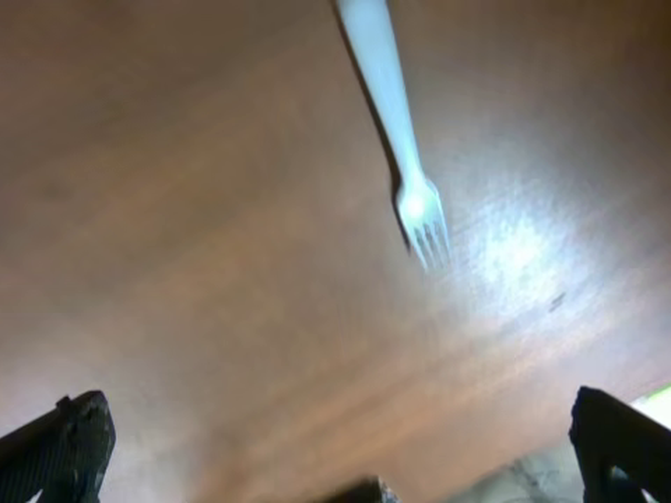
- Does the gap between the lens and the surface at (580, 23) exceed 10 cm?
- Yes
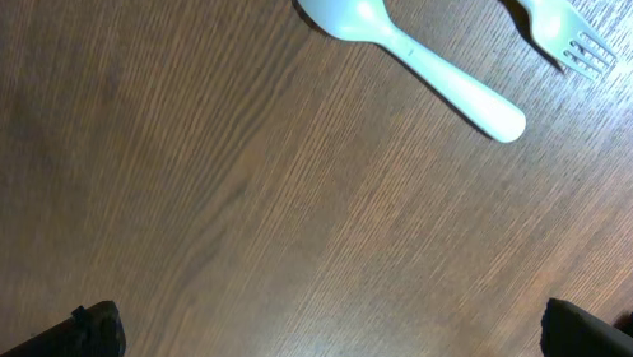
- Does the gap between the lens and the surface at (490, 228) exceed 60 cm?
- No
